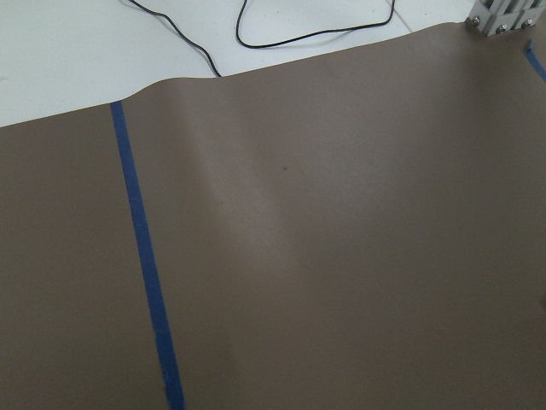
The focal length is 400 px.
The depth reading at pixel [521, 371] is 25.0 cm.
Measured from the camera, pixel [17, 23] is 56.7 cm away.
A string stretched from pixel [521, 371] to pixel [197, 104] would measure 31.6 cm.
